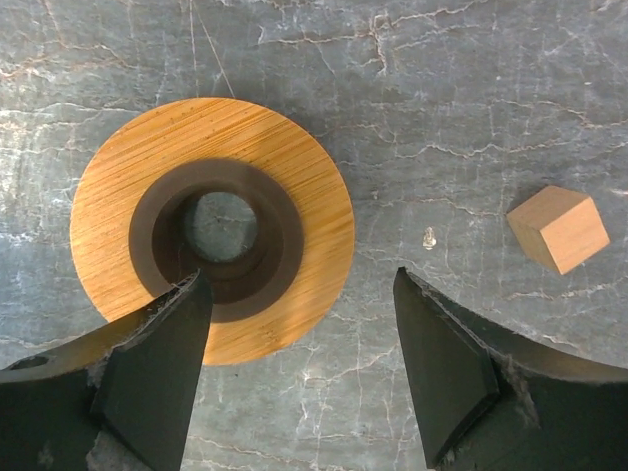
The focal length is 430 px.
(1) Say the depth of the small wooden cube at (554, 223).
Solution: In camera coordinates, the small wooden cube at (554, 223) has a depth of 17.3 centimeters.
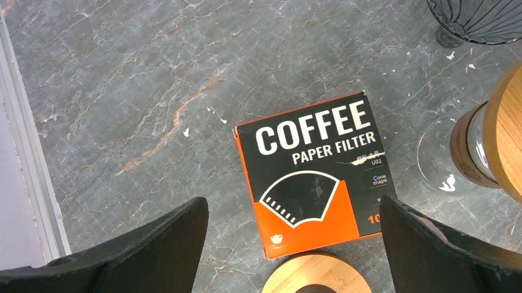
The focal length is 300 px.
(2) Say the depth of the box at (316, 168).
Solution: In camera coordinates, the box at (316, 168) has a depth of 28.1 centimeters.
